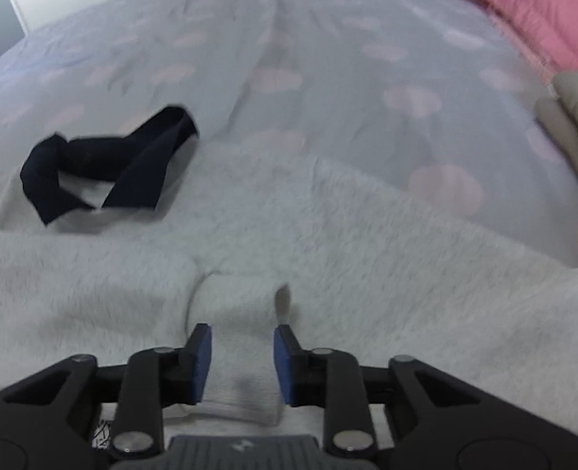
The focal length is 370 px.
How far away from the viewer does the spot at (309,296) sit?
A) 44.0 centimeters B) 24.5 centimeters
B
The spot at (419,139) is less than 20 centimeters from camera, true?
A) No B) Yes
A
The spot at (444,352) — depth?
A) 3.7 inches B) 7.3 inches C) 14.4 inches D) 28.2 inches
B
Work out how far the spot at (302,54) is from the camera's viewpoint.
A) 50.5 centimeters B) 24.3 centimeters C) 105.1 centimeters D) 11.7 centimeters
A
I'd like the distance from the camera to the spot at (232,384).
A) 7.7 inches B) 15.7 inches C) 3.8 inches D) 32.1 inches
A
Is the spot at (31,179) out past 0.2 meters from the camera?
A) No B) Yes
B
